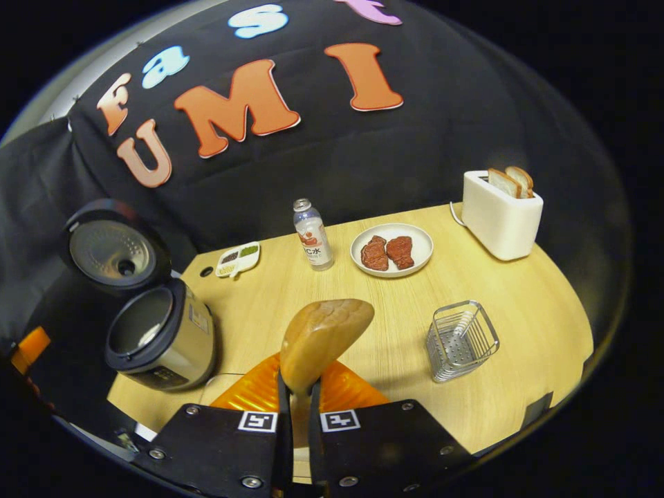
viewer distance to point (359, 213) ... 74.8 cm
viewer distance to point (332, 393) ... 8.5 cm
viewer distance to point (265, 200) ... 72.3 cm
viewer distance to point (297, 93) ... 48.0 cm
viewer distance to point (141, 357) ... 20.5 cm
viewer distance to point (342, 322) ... 8.4 cm
